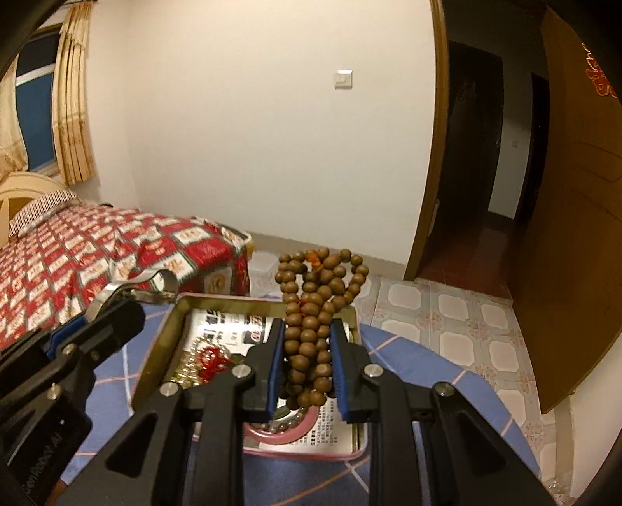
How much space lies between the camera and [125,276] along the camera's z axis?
34.2cm

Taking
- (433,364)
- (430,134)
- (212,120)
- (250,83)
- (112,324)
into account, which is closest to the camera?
(112,324)

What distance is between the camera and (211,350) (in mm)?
190

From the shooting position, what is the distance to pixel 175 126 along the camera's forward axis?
1.29 m

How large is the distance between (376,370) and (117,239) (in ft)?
2.00

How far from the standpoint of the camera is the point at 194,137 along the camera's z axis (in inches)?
51.02

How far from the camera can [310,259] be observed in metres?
0.12

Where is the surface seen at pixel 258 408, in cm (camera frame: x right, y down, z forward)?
(-1.4, 4.4, 6.4)

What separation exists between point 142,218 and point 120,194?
1675 mm

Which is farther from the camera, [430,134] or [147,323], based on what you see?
[430,134]

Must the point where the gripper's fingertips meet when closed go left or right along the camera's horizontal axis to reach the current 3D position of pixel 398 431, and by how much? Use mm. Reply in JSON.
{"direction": "right", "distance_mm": 25}

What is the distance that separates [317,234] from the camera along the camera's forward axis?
54.64 inches

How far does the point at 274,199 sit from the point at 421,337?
1083mm

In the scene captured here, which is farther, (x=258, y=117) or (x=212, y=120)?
(x=212, y=120)

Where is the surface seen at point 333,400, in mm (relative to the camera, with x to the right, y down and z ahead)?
(27, 124, 194)

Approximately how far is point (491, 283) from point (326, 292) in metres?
1.73

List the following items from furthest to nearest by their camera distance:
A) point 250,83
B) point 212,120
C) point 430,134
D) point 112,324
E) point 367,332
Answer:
point 212,120, point 250,83, point 430,134, point 367,332, point 112,324

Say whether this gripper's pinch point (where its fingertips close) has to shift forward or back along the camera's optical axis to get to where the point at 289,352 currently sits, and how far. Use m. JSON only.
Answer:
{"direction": "back", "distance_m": 0.026}

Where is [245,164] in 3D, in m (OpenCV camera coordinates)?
(-0.342, -0.598, 1.292)

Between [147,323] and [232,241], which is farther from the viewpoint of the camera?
[232,241]

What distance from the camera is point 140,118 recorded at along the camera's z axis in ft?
4.39

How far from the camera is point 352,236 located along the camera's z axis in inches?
51.57

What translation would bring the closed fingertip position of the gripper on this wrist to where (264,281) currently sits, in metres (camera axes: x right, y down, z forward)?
(-0.224, 0.051, 1.201)

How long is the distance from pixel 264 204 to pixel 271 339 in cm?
138.2

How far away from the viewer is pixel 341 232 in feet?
4.34

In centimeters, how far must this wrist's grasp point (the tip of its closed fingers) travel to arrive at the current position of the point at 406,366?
15.5

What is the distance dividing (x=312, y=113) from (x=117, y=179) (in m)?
1.87
